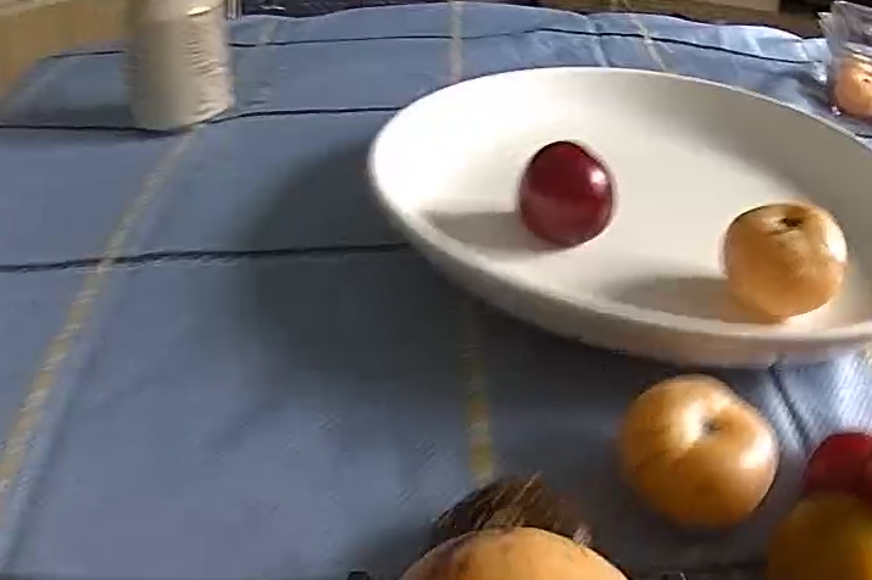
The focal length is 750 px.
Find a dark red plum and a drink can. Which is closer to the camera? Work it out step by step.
Dark red plum: at (567, 194), depth ≈ 28.2 cm
Drink can: at (175, 53), depth ≈ 36.2 cm
Depths: 28.2 < 36.2
Answer: dark red plum
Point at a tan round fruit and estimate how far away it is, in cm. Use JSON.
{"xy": [784, 260], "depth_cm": 25.2}
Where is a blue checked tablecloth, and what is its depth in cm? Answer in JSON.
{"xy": [51, 451], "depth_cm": 21.2}
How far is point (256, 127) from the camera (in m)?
0.40
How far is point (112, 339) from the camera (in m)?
0.25
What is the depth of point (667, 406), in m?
0.20
